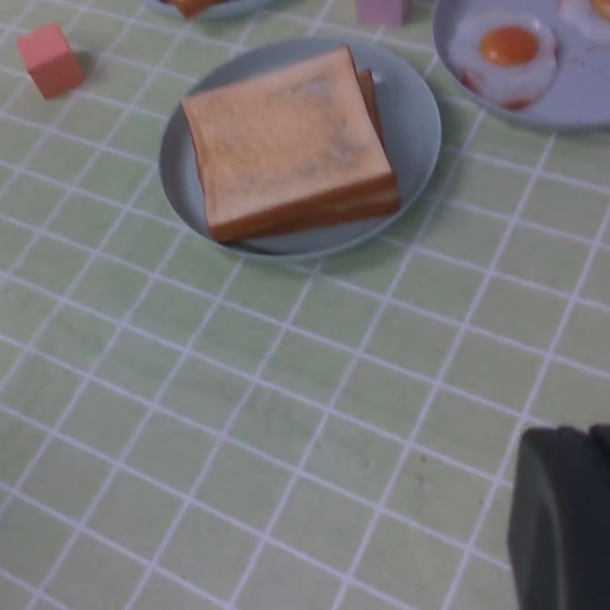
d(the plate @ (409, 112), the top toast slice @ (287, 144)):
10.5 centimetres
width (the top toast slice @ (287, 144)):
11.6 centimetres
